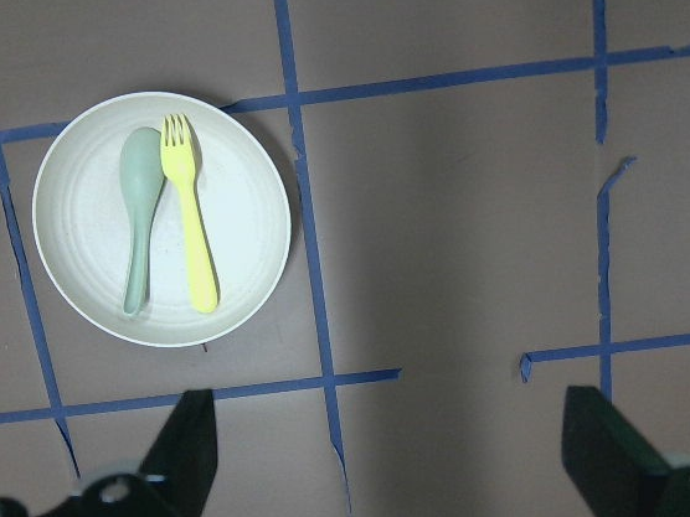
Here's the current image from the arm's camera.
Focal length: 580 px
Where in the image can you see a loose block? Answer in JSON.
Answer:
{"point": null}
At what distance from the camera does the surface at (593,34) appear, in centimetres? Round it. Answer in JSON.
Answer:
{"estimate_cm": 44}
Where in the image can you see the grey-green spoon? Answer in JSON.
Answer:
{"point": [137, 221]}
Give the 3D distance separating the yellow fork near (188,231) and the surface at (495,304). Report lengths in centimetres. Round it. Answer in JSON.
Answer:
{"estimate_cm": 26}
